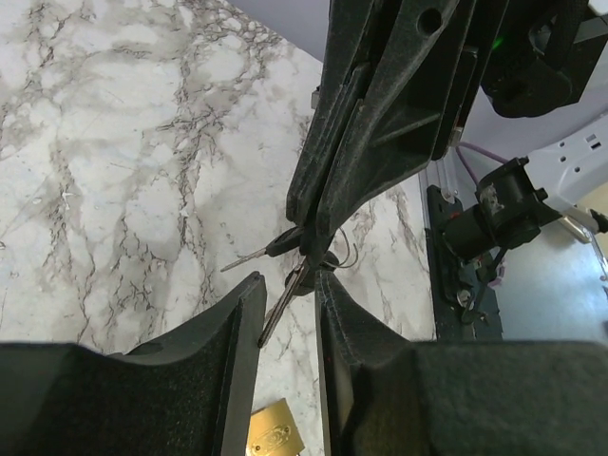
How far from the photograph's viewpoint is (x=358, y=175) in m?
0.138

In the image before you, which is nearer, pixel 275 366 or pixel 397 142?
pixel 397 142

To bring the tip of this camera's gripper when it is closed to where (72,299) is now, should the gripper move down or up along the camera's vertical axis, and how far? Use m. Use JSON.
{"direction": "down", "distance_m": 0.028}

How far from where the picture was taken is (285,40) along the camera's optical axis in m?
0.575

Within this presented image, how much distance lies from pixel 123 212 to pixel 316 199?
233 mm

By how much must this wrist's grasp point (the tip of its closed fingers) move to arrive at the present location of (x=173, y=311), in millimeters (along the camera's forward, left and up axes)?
(139, 97, -42)

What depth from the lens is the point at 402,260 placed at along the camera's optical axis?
46.7 cm

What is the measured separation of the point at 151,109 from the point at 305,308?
0.249 m

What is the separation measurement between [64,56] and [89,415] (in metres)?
0.417

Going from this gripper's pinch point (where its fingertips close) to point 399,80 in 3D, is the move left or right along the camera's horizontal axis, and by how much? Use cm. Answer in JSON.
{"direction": "right", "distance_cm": 3.8}

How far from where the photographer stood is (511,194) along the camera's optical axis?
0.428m

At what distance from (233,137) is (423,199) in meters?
0.303

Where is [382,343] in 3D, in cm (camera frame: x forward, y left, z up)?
(7.7, -1.6, -2.3)

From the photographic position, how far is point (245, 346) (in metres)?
0.102

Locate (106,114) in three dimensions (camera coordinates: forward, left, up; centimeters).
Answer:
(34.1, 18.5, 10.9)

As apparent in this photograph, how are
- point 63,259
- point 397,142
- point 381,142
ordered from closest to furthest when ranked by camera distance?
point 381,142
point 397,142
point 63,259

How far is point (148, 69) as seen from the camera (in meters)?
0.395

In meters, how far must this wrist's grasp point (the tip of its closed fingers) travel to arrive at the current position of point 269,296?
0.197

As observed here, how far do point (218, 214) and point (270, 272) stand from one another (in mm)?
73

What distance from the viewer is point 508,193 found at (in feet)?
1.416

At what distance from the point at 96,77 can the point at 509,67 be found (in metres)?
0.354

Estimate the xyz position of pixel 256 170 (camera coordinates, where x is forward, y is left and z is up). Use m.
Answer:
(0.408, 0.055, 0.068)

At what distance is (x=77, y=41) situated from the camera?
0.363 m

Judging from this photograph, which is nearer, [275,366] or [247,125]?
[275,366]

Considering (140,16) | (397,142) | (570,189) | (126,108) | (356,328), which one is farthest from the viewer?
(140,16)

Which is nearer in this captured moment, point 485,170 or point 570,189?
point 570,189

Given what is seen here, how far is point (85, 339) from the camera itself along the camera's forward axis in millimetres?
248
